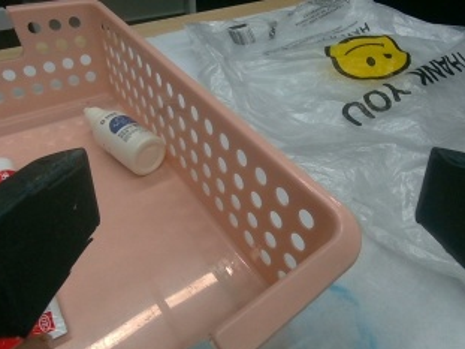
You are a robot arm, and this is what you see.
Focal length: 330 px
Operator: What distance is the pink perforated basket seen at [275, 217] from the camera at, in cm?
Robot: The camera is separated from the pink perforated basket seen at [275, 217] by 15.2 cm.
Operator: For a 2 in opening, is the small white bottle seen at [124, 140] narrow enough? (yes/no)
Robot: Yes
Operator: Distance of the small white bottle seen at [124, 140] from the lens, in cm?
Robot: The camera sees the small white bottle seen at [124, 140] at a depth of 22.3 cm.
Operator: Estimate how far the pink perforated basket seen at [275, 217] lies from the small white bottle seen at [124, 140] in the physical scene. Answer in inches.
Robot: The straight-line distance between the small white bottle seen at [124, 140] and the pink perforated basket seen at [275, 217] is 5.0 in.
